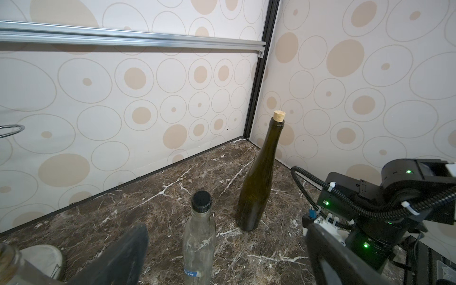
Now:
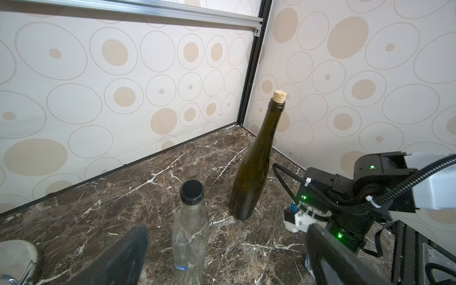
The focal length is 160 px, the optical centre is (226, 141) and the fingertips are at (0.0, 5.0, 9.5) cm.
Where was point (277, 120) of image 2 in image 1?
[278, 137]
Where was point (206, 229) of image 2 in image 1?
[213, 238]
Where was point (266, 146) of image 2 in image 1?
[268, 161]
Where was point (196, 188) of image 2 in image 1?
[205, 197]
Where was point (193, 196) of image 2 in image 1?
[202, 204]
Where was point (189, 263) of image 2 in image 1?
[197, 270]
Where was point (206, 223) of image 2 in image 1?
[214, 233]
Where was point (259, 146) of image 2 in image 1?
[262, 160]
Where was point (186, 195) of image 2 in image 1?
[196, 203]
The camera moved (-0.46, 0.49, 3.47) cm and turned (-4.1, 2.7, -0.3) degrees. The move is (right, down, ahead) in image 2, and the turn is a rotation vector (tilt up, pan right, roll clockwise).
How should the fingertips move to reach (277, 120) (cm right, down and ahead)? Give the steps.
Match in image 1: (278, 137)
Lens distortion: small
Without the rotation = (278, 137) rotated by (4.1, -2.7, 0.3) degrees = (270, 126)
Shift in x = 270 - 277 = -7 px, too small to triangulate
Depth ≈ 30.8 cm
Right of the camera ≈ 10.0 cm
Down from the camera ≈ -3.8 cm
Offset = (right, down, depth) - fingertips = (10.0, -3.8, 30.8) - (0.0, 5.0, 9.5) = (10.0, -8.8, 21.3) cm
Between the fingers? no
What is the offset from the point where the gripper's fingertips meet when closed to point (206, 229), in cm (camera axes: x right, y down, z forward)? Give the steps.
Match in image 1: (213, 238)
Lens distortion: small
Without the rotation = (213, 238) rotated by (4.1, -2.7, 0.3) degrees = (206, 223)
Shift in y = 223 - 229 = -6 px, too small to triangulate
Depth ≈ 24.1 cm
Right of the camera ≈ -3.0 cm
Down from the camera ≈ 12.4 cm
Offset = (right, down, depth) - fingertips = (-3.0, 12.4, 24.1) - (0.0, 5.0, 9.5) = (-3.0, 7.4, 14.6) cm
Between the fingers? no
